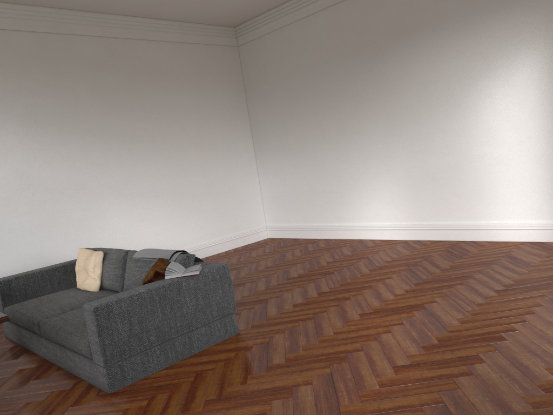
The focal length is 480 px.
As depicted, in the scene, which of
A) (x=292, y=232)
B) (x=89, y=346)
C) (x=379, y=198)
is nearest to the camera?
(x=89, y=346)

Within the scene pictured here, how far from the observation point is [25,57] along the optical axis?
637 centimetres

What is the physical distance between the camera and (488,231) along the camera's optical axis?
20.5 feet

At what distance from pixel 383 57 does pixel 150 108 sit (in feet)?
12.1

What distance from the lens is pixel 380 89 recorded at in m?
7.00

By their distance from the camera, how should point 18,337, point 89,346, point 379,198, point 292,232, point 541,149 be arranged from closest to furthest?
point 89,346 < point 18,337 < point 541,149 < point 379,198 < point 292,232

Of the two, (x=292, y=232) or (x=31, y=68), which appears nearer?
(x=31, y=68)

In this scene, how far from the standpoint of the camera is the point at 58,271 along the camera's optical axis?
5.55m

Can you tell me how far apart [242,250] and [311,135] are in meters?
2.32

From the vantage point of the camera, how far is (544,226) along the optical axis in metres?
5.77

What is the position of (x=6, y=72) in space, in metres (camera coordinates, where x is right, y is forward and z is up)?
(-3.50, 6.21, 1.88)

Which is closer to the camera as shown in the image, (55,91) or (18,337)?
(18,337)

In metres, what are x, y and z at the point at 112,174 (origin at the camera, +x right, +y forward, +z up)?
(-2.46, 7.18, 0.65)

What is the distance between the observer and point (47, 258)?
21.4ft

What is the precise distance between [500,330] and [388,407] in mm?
1296

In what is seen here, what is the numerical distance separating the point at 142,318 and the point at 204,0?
5415 millimetres

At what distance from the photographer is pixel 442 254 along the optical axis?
5978 mm

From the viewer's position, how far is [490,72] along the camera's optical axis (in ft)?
19.3

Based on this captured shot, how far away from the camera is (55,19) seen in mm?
6623

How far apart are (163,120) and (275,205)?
2.59 metres

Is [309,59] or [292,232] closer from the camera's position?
[309,59]

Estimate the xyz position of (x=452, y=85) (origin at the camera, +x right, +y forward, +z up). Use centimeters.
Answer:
(229, 625, 173)

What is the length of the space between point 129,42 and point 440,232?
548 cm
